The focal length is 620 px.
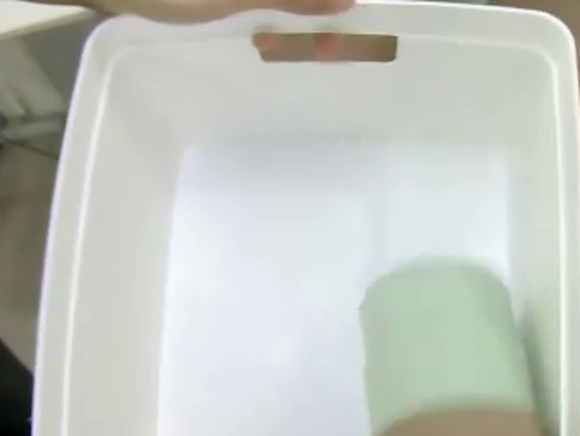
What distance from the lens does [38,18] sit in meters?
0.852

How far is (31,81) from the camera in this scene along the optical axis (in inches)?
78.02

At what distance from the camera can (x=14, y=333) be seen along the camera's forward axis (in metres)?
1.700

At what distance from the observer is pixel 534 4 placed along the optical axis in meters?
0.643

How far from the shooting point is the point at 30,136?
6.988 feet

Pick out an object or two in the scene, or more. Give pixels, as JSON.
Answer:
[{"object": "mint-green cup", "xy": [441, 344]}]
